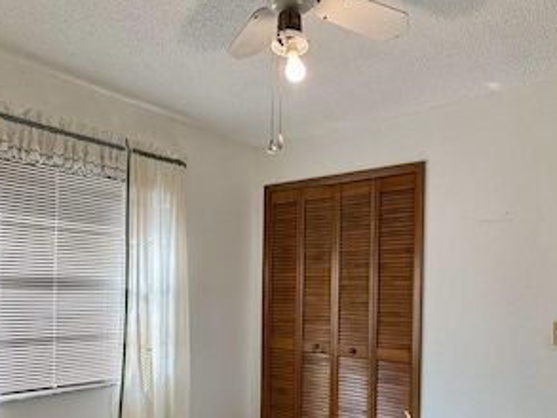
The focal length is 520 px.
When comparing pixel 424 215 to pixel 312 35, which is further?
pixel 424 215

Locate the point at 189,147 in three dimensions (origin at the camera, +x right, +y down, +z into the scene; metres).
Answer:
(-0.59, -0.38, 3.69)

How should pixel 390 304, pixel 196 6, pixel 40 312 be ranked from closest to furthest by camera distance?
1. pixel 196 6
2. pixel 40 312
3. pixel 390 304

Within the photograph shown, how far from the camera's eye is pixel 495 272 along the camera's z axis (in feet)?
9.25

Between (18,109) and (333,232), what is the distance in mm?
1975

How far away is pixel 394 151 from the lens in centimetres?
339

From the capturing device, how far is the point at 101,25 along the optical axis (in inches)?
96.2

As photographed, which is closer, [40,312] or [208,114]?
[40,312]

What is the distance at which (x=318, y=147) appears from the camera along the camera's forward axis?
3.79 m

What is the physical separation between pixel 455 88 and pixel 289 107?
976mm

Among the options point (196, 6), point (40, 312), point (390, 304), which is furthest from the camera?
point (390, 304)

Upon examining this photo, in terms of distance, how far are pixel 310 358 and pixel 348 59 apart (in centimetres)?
203

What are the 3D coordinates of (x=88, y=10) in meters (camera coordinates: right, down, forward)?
(-0.76, -0.78, 2.33)

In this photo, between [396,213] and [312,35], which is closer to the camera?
[312,35]

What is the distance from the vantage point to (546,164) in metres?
2.75

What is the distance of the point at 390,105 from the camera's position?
3262mm

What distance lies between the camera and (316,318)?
360 cm

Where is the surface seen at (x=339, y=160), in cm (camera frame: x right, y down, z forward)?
(43, -30, 365)

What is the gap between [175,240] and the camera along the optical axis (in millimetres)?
3380

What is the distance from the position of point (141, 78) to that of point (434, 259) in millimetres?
1951

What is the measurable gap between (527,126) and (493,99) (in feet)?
0.87

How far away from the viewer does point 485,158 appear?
2.98m

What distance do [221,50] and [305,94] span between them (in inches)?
25.8
